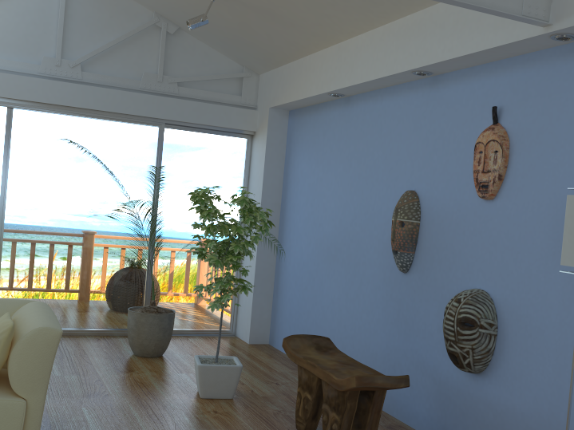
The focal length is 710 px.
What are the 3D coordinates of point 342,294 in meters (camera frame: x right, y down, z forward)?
(0.42, 0.61, 5.34)

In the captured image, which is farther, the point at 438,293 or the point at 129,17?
the point at 129,17

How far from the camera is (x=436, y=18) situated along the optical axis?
4.10 metres

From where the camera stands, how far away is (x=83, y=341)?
20.0 feet

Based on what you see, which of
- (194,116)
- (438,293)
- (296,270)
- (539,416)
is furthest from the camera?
(194,116)

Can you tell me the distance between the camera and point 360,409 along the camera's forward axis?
380 centimetres

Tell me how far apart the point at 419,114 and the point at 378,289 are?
123 cm

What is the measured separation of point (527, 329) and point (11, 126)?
4.58 meters

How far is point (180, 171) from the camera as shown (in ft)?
22.0

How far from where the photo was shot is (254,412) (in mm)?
4404

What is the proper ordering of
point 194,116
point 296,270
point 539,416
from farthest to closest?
1. point 194,116
2. point 296,270
3. point 539,416

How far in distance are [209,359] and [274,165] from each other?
2327 millimetres

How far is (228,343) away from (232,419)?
2.31 meters

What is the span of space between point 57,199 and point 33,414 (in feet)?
10.7

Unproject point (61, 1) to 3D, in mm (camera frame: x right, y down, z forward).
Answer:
(-1930, -1823, 6168)

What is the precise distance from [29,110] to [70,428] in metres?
3.23

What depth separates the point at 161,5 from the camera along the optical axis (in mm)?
6238

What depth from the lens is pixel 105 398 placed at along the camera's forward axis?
14.7 ft

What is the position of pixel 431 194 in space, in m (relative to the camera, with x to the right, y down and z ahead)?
(0.90, -0.13, 4.36)

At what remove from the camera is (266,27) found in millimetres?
5642

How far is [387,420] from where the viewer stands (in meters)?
4.46

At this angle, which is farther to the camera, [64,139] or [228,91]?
[228,91]

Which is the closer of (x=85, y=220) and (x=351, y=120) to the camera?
(x=351, y=120)
